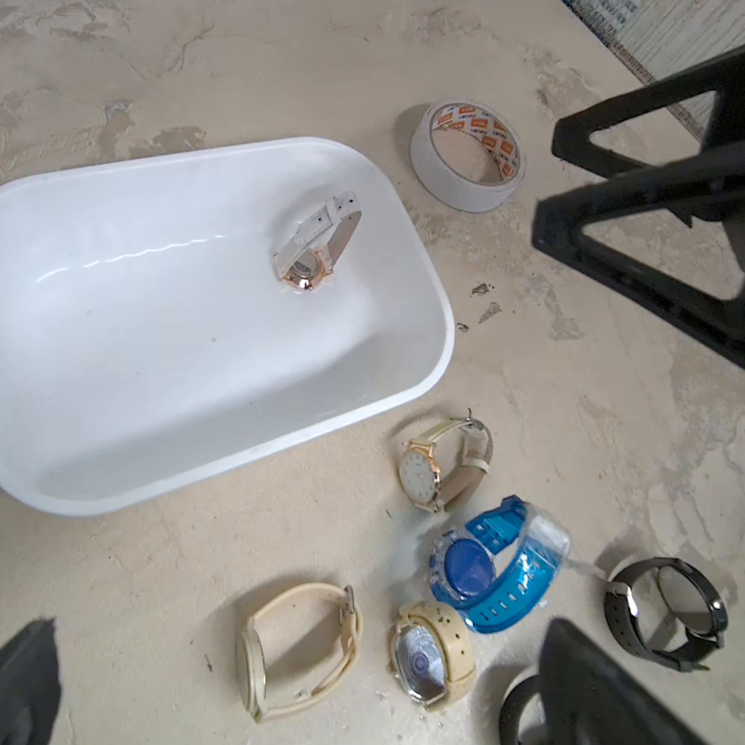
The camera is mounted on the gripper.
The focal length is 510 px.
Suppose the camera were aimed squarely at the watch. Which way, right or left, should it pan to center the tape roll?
right
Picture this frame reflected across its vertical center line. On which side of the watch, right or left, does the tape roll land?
left
